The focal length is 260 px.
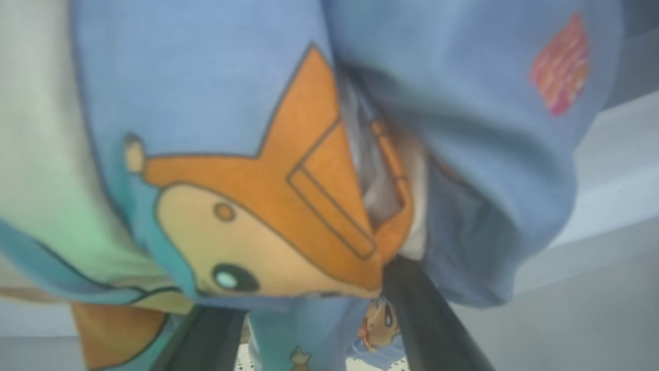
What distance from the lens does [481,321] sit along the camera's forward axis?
1.189ft

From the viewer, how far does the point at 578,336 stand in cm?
39.0

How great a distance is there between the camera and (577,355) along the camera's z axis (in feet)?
1.21

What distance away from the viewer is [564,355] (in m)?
0.37

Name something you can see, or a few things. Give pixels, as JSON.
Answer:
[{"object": "clothes", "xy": [306, 125]}]

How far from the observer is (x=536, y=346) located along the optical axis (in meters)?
0.36

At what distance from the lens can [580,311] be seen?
417 millimetres

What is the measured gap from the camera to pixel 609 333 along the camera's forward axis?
0.41m
